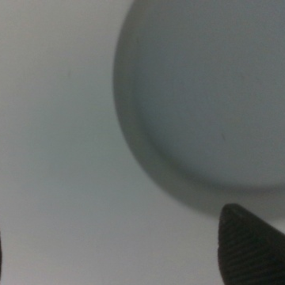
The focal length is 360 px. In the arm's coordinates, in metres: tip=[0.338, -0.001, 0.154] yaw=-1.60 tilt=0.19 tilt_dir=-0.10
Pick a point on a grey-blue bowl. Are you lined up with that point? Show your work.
Grey-blue bowl: at (240, 95)
Where the gripper would land: (101, 153)
Offset right in the image ≈ 0.095 m
Offset up in the image ≈ 0.037 m
Image right, in the arm's axes = (cos(yaw), sin(yaw)) = (cos(-1.60), sin(-1.60)) = (-0.029, -1.000)
Image up, in the arm's axes = (-sin(yaw), cos(yaw)) = (1.000, -0.029)
Move = offset right × image right + offset up × image up = 0.095 × (-0.029, -1.000) + 0.037 × (1.000, -0.029) = (0.034, -0.096) m
Target = tip + move = (0.338, -0.001) + (0.034, -0.096) = (0.372, -0.097) m
Length of the move = √(0.034² + (-0.096)²) = 0.102 m
Lined up (within 0.02 m)? 0.102 ≥ 0.02, so no
